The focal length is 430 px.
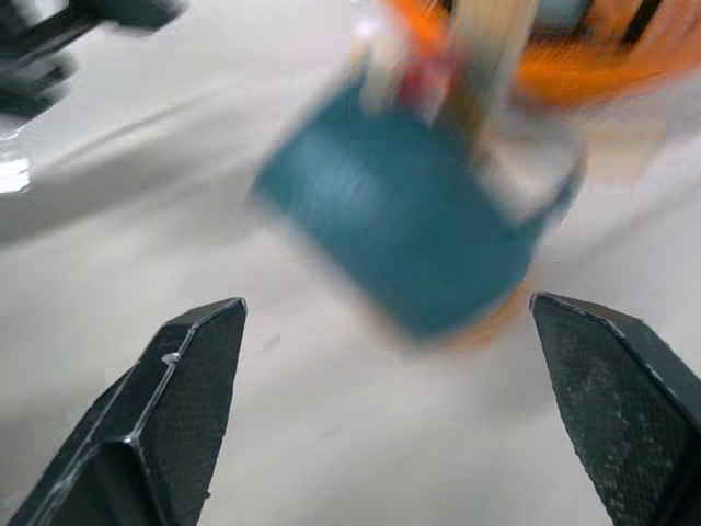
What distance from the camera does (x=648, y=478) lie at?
0.063m

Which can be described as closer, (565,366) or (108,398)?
(108,398)

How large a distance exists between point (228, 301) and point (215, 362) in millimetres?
17

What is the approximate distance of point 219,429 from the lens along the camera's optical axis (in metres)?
0.085

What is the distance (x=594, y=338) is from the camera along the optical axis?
7.7cm

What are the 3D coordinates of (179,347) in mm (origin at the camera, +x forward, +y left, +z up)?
(69, 27, -14)

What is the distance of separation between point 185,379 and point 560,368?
7.3 centimetres

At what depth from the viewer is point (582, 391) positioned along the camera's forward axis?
3.17 inches

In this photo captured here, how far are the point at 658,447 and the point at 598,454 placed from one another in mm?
16

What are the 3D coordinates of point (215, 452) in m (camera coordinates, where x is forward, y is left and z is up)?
(0.083, 0.025, -0.037)

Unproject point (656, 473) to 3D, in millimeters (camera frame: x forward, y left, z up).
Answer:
(62, -45, -31)

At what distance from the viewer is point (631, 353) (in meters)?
0.067

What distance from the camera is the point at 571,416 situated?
8.4 centimetres

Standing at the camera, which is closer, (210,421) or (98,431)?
(98,431)

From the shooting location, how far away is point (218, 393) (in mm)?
83

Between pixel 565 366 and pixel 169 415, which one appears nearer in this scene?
pixel 169 415

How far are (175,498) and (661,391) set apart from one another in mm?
73

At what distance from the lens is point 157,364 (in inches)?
2.61

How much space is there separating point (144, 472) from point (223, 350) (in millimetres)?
31

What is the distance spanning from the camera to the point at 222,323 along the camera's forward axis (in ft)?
0.285
